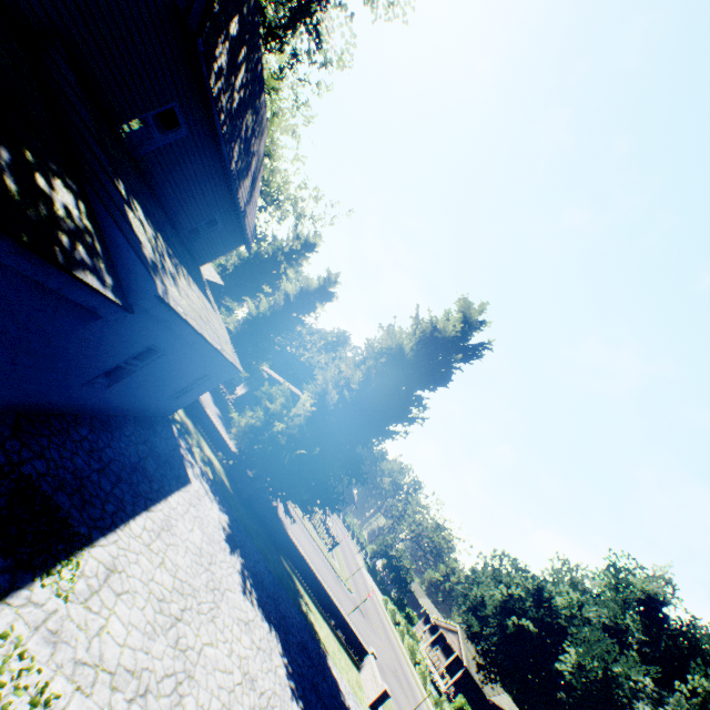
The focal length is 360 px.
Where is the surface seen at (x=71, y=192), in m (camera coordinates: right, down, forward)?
(-4.19, -2.40, 5.25)

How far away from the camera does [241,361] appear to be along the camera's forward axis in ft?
110

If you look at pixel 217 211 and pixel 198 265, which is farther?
pixel 198 265

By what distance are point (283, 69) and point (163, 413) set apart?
1824 centimetres

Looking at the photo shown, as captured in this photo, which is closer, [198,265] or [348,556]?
[198,265]

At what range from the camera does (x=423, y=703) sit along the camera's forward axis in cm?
2797

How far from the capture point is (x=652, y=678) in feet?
86.4

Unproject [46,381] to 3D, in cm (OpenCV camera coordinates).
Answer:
(-548, 46, 629)

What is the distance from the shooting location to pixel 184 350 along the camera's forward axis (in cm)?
916

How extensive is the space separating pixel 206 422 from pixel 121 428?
321 inches

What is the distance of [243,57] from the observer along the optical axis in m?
11.7

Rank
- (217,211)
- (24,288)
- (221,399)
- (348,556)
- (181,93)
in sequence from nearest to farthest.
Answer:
(24,288) → (181,93) → (217,211) → (221,399) → (348,556)

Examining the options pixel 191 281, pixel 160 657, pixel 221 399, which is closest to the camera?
pixel 160 657

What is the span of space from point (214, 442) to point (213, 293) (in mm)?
39537

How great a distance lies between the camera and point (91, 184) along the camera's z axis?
6.00 m

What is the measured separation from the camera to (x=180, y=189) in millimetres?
11336

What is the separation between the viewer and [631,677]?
24688mm

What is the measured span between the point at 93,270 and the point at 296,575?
17337 millimetres

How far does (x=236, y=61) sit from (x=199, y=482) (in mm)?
14079

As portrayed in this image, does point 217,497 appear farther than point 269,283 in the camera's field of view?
No

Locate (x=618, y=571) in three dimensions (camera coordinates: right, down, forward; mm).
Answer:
(24701, 20333, 33281)

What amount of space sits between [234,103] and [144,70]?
12.5ft

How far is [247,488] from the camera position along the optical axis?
17.0 meters
